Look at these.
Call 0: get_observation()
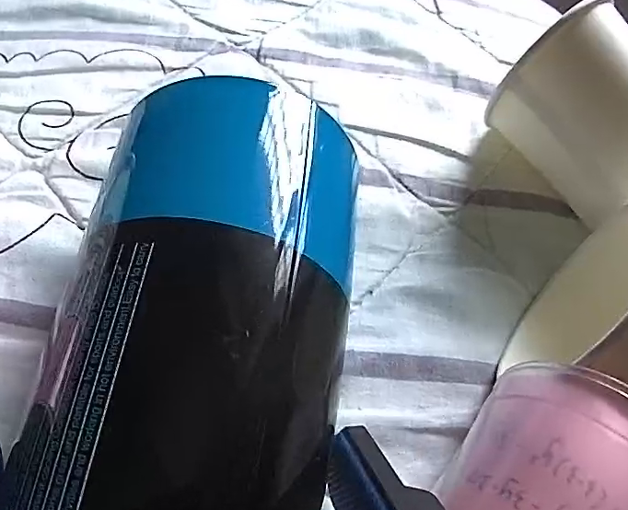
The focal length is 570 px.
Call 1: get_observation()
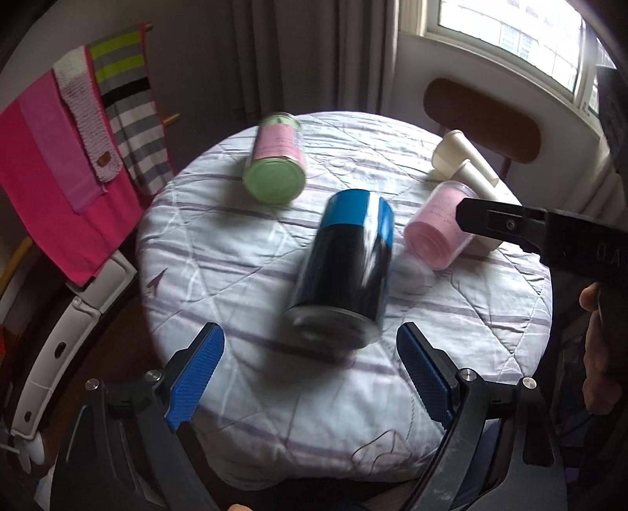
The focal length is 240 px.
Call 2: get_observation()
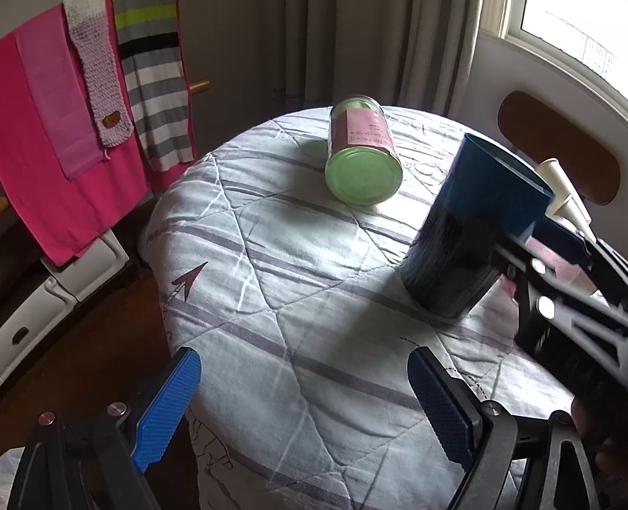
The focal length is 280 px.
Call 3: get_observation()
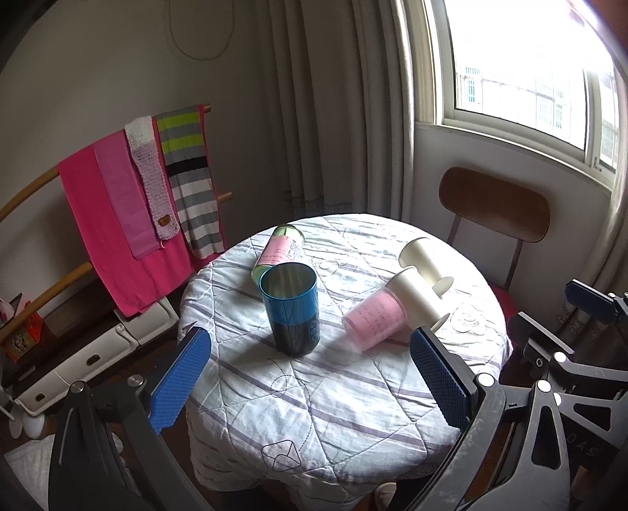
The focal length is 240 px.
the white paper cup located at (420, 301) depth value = 28.1 centimeters
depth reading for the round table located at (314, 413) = 23.1 centimeters
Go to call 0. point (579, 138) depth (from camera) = 16.9 centimeters
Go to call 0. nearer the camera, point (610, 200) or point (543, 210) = point (610, 200)
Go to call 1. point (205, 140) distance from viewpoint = 116.0 centimeters
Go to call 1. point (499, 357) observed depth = 15.0 centimeters
